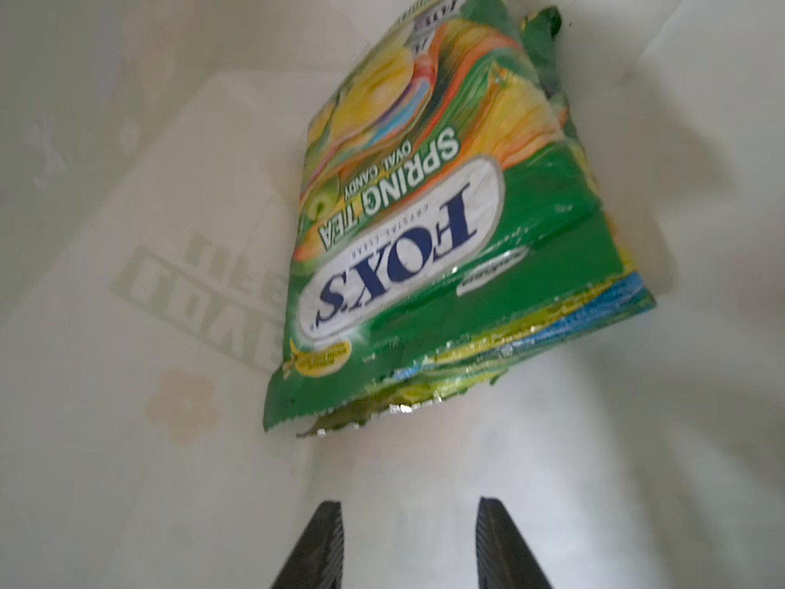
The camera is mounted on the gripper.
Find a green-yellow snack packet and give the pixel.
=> <414, 199>
